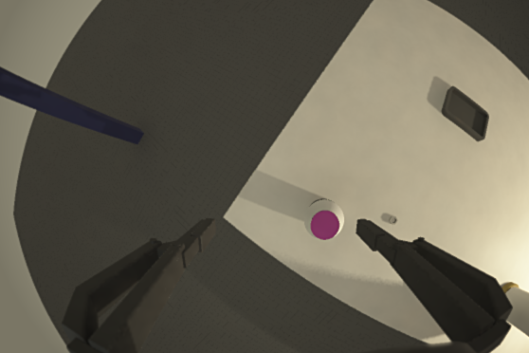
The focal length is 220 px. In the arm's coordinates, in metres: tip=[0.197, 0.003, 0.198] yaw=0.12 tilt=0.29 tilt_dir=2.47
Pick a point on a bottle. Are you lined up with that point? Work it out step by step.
Bottle: at (323, 219)
Spot straight below the gripper: (305, 208)
Gap right in the picture ≈ 0.027 m
Gap up in the picture ≈ 0.000 m
Picture right, in the arm's axes = (cos(yaw), sin(yaw)) = (cos(0.12), sin(0.12)) = (0.993, 0.120)
Picture up, in the arm's axes = (-sin(yaw), cos(yaw)) = (-0.120, 0.993)
Move = gap right · picture right + gap up · picture up = 0.027 · (0.993, 0.120) + 0.000 · (-0.120, 0.993) = (0.027, 0.003) m
New position = tip + move = (0.197, 0.003) + (0.027, 0.003) = (0.224, 0.006) m
Distance to move = √(0.027² + 0.003²) = 0.027 m
Lined up (within 0.02 m)? 0.027 ≥ 0.02, so no
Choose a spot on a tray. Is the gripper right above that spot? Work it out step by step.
Tray: at (465, 114)
Spot straight below the gripper: (305, 208)
Gap right in the picture ≈ 0.339 m
Gap up in the picture ≈ 0.167 m
Picture right, in the arm's axes = (cos(yaw), sin(yaw)) = (cos(0.12), sin(0.12)) = (0.993, 0.120)
Picture up, in the arm's axes = (-sin(yaw), cos(yaw)) = (-0.120, 0.993)
Move = gap right · picture right + gap up · picture up = 0.339 · (0.993, 0.120) + 0.167 · (-0.120, 0.993) = (0.317, 0.207) m
New position = tip + move = (0.197, 0.003) + (0.317, 0.207) = (0.514, 0.210) m
Distance to move = √(0.317² + 0.207²) = 0.379 m
Lined up (within 0.02 m)? 0.379 ≥ 0.02, so no
